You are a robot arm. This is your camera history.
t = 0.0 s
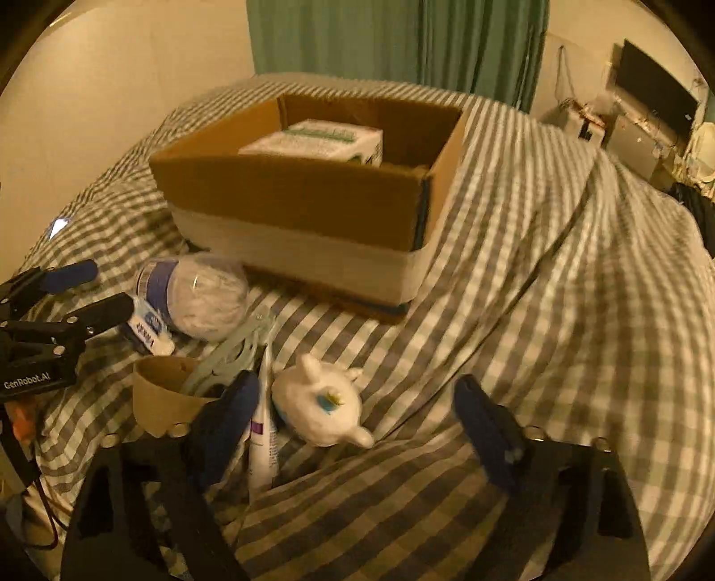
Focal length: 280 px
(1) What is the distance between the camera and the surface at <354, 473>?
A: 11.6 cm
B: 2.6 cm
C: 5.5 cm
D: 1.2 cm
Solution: A
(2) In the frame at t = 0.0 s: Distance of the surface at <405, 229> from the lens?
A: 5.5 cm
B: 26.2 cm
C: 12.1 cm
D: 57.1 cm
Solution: C
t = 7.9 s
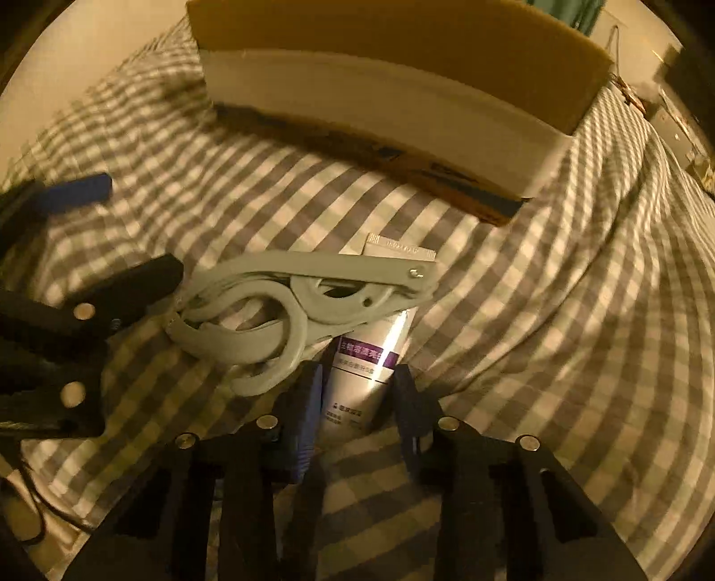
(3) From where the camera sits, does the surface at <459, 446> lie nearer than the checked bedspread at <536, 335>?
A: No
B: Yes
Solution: B
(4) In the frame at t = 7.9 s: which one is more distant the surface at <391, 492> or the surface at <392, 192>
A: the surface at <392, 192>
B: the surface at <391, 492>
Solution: A
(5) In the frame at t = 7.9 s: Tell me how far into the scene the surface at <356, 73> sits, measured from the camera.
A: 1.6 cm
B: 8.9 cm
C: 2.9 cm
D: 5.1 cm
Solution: B
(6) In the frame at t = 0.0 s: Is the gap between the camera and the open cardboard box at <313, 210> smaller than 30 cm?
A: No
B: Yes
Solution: B
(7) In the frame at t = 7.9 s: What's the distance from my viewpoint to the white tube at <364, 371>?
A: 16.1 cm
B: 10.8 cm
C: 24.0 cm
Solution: B
